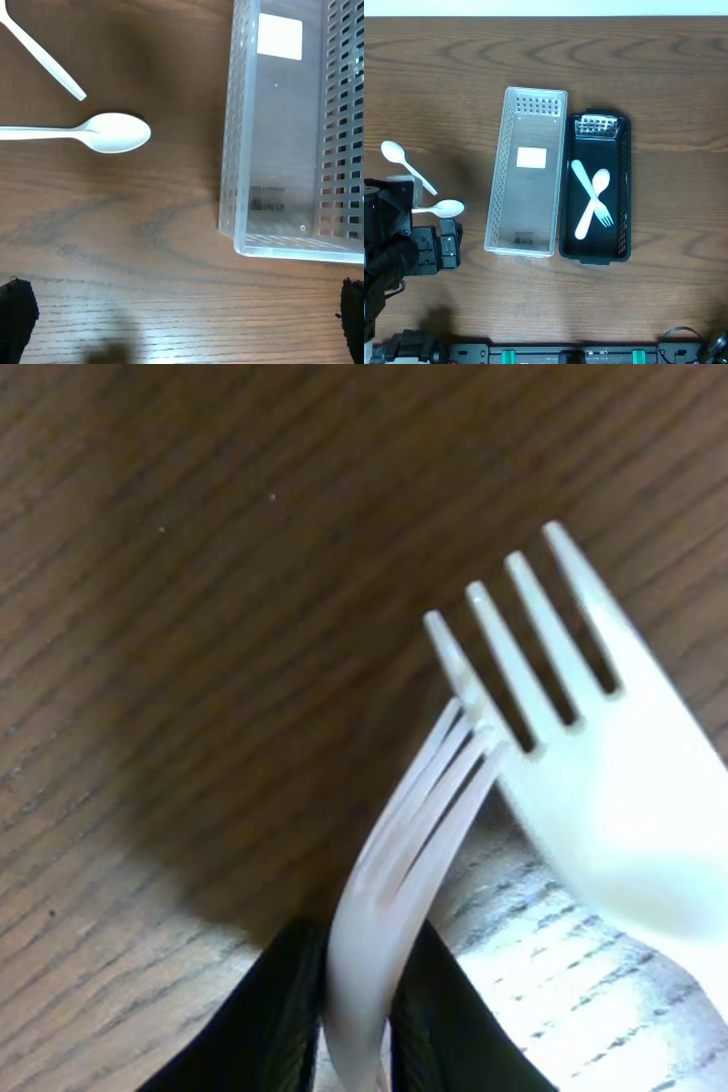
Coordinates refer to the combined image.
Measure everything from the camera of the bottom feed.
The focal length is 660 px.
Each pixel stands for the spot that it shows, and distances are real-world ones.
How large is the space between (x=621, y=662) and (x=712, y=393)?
32mm

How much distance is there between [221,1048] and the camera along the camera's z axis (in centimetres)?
6.2

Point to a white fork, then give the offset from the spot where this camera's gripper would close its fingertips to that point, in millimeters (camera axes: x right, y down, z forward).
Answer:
(397, 839), offset (6, -19, -5)

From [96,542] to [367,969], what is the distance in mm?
66

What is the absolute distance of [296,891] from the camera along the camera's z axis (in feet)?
0.309

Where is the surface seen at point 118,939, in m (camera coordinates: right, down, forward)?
(-0.037, 0.032, 0.098)

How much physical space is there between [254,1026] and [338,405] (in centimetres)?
7.0

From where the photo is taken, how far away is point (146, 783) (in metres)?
0.091

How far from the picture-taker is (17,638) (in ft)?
0.286

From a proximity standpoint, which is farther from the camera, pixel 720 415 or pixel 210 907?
pixel 210 907

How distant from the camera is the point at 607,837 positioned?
87mm

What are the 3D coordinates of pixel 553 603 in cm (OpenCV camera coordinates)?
(2.3, -1.5, 8.1)

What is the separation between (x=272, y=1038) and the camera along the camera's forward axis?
0.064 meters

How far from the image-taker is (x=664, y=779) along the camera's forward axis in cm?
8.5

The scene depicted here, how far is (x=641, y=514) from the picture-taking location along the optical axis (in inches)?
3.07

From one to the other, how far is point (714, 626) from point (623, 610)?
0.037ft
